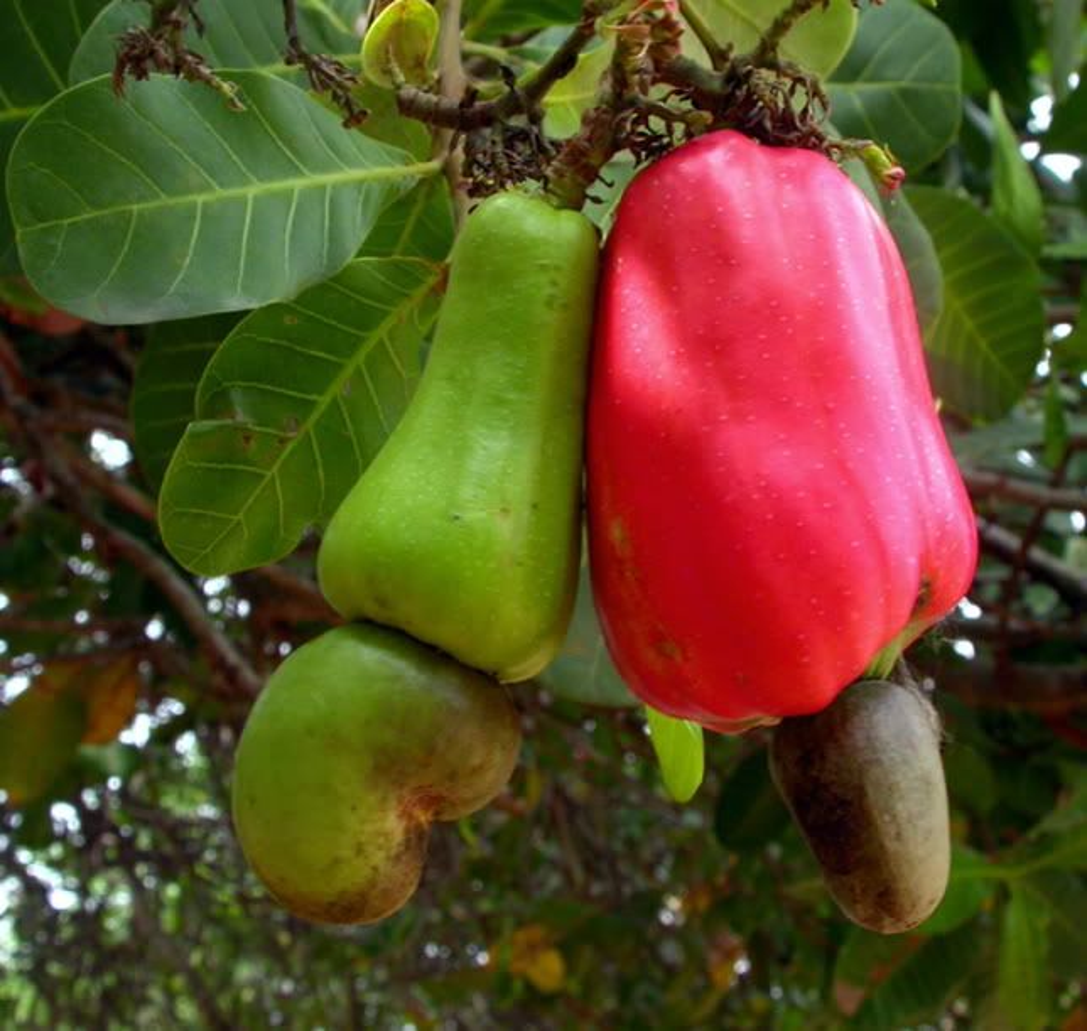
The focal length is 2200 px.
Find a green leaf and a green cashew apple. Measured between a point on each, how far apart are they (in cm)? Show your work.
Green leaf: pixel (191, 198), depth ≈ 33.0 cm
Green cashew apple: pixel (483, 456), depth ≈ 30.1 cm
Gap in the image plane ≈ 6.0 cm
Depth gap = 33.0 - 30.1 = 2.9 cm
Total distance = √(gap in the image plane² + depth gap²) = √(6.0² + 2.9²) = 6.7 cm
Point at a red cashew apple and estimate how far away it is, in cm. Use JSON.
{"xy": [765, 441], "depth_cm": 28.3}
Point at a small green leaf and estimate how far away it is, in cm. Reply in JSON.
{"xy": [294, 414], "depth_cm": 35.5}
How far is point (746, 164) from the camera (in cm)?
30.7
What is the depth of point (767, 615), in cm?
27.8
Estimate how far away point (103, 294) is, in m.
0.324
